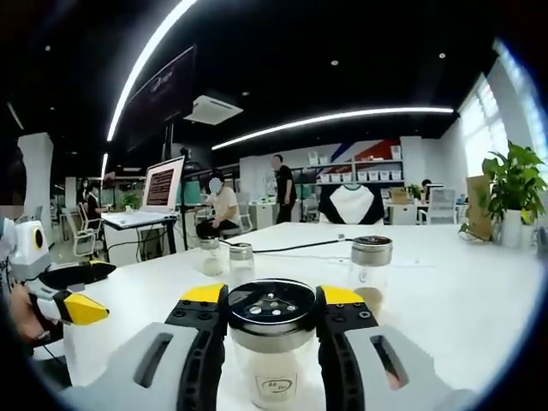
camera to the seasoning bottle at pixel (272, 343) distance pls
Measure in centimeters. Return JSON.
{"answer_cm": 6.9}

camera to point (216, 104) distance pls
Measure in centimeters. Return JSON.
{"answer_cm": 256.1}

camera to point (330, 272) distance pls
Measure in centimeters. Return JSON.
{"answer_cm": 37.9}

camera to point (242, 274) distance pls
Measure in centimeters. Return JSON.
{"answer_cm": 31.0}

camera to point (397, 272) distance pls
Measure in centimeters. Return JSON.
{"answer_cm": 31.5}

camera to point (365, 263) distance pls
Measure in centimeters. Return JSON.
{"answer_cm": 17.8}

